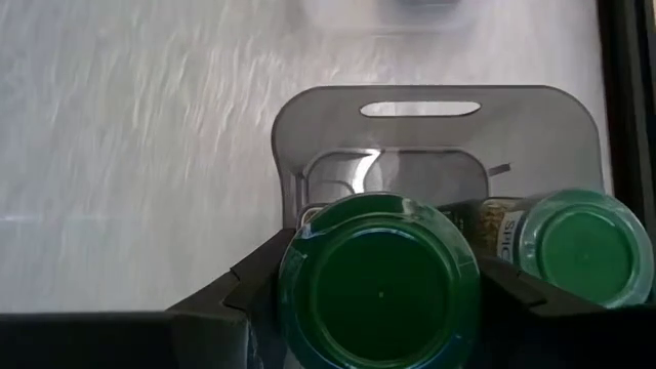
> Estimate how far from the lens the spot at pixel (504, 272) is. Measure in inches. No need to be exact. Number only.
3
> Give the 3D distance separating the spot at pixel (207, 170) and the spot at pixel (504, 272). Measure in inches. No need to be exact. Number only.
8
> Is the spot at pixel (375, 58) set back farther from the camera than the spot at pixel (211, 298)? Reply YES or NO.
YES
